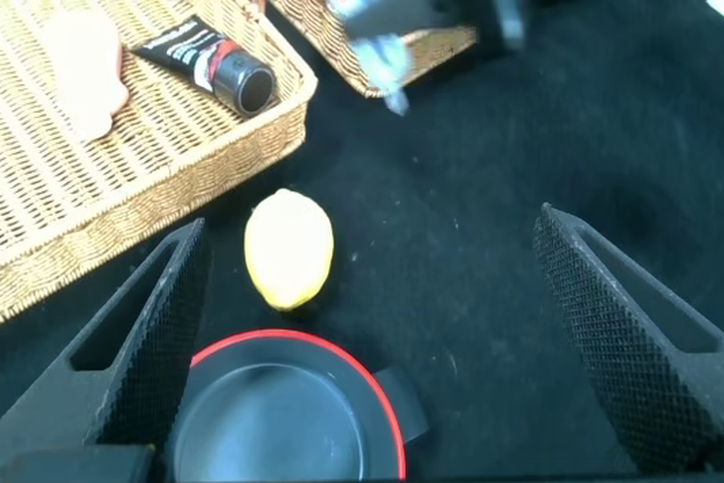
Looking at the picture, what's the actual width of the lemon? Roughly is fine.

7 cm

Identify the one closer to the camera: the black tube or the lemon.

the lemon

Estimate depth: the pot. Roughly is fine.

30 cm

